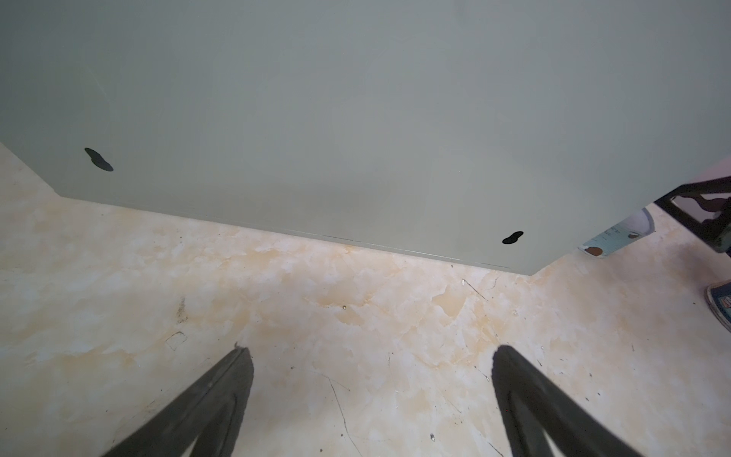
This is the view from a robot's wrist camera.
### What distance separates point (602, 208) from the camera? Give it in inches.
Approximately 8.6 in.

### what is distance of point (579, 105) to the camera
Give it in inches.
Point (579, 105) sits about 5.9 in away.

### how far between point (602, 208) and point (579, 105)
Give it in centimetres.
Around 11.6 cm, point to point.

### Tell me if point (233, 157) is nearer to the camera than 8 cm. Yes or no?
No

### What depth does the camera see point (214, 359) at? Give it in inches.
8.3 in from the camera.

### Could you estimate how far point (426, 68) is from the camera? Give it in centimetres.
14.0 cm from the camera.

